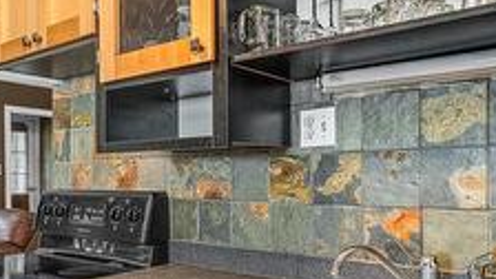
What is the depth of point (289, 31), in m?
1.312
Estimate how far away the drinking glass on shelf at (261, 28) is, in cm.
128.9
